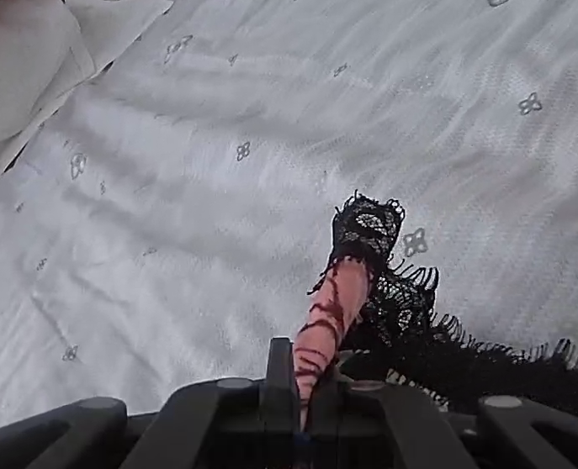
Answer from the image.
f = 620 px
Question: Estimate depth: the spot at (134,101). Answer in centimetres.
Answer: 57.8 centimetres

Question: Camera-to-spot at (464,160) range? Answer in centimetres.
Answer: 26.0 centimetres

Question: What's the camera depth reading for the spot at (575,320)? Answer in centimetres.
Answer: 18.2 centimetres

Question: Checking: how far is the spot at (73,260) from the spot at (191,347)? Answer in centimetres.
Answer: 18.2 centimetres

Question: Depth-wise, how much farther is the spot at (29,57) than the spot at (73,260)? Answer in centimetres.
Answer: 32.2 centimetres

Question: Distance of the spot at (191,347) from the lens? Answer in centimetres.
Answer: 29.0 centimetres

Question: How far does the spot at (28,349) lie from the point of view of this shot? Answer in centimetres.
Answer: 39.1 centimetres

